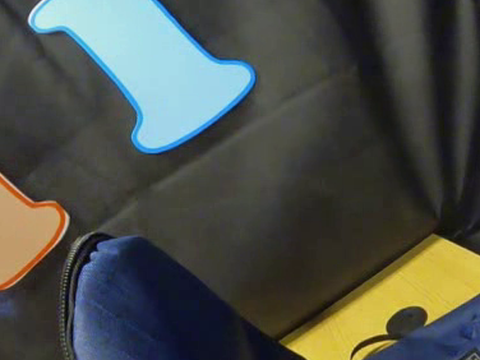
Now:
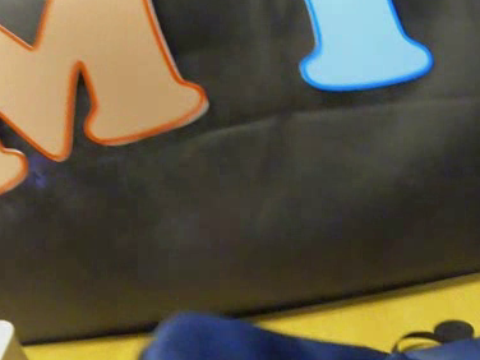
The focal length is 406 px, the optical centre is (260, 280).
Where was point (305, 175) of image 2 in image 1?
[190, 239]
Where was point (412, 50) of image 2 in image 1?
[230, 69]
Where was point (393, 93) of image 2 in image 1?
[233, 121]
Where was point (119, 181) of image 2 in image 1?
[32, 315]
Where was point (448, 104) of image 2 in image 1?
[292, 105]
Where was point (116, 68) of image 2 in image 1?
out of view
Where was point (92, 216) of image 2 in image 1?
[29, 350]
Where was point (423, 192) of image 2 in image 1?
[314, 202]
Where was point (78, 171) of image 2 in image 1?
out of view
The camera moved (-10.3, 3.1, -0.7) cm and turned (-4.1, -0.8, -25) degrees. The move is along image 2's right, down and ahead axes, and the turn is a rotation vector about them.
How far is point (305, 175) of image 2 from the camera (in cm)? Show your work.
Same point in image 1: (190, 239)
Lens distortion: too large to triangulate
Depth ≈ 52.8 cm
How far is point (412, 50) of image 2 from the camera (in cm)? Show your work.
Same point in image 1: (230, 69)
Lens distortion: too large to triangulate
Depth ≈ 43.8 cm
